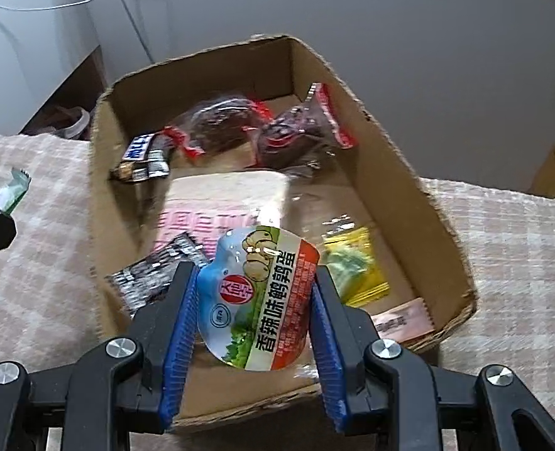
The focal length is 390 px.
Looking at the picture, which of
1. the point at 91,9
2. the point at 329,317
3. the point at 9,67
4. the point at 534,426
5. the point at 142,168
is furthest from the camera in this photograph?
the point at 91,9

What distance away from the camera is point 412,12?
1.613ft

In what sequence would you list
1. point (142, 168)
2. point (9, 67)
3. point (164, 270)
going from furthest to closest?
1. point (9, 67)
2. point (142, 168)
3. point (164, 270)

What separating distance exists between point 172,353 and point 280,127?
0.617ft

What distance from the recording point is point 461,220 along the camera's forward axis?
0.25m

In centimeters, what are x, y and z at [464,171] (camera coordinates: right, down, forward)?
(38.1, -10.0, 71.8)

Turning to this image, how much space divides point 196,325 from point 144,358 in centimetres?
3.3

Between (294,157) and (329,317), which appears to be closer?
(329,317)

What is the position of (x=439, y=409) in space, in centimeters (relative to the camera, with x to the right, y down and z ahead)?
(3.1, 3.6, 6.4)

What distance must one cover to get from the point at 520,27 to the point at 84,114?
2.719 ft

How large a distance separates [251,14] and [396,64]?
0.25m

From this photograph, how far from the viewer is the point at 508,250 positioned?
0.23 metres

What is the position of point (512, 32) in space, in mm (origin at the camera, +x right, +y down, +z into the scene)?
(372, -281, 462)

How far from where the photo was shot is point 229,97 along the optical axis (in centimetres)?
28.3

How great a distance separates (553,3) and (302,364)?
0.60 meters

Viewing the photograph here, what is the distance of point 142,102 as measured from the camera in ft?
0.95

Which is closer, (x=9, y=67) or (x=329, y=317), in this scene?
(x=329, y=317)

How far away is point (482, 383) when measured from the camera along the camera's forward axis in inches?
2.80

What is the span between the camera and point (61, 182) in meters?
0.29

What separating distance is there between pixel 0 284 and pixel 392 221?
284 mm

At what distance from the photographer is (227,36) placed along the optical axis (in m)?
0.61

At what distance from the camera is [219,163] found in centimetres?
28.0

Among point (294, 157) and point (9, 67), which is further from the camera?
point (9, 67)
